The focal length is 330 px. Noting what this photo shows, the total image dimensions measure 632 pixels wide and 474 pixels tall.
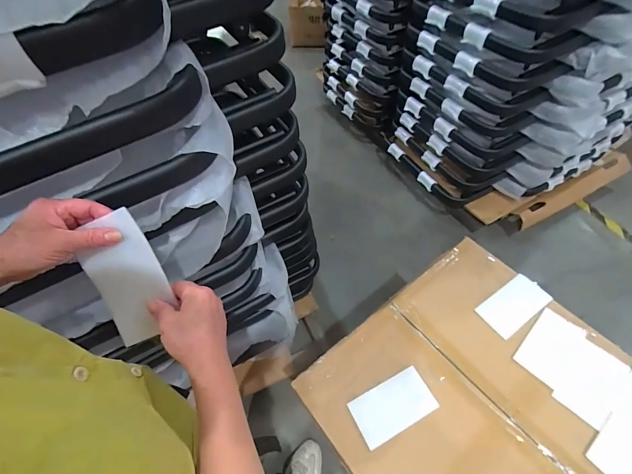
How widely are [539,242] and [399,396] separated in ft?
3.901

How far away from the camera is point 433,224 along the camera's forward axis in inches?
62.26

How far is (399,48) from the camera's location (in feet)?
4.849

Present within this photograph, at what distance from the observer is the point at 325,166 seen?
1.849 meters

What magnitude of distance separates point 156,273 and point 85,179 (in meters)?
0.151

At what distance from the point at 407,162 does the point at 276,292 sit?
1143 millimetres

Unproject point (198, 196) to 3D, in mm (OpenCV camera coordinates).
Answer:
(-172, -58, 477)

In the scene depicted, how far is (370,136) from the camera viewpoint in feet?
6.318

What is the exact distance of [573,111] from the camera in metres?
1.151

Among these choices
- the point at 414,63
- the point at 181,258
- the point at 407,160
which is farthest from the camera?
the point at 407,160

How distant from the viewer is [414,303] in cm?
71.1

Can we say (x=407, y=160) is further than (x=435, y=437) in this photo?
Yes

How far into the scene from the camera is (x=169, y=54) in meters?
0.394

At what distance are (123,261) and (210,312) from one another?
12.0 centimetres

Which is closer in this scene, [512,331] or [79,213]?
[79,213]

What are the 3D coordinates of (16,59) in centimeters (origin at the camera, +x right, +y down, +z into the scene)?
(-27.1, -16.0, 29.6)

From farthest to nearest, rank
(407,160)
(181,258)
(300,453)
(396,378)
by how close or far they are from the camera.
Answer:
1. (407,160)
2. (300,453)
3. (396,378)
4. (181,258)

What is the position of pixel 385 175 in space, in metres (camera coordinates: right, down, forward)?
(0.368, -0.326, 1.733)

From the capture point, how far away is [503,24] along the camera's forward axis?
0.996 m

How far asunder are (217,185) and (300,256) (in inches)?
22.12

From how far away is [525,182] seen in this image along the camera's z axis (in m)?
1.363

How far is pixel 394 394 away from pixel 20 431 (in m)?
0.563
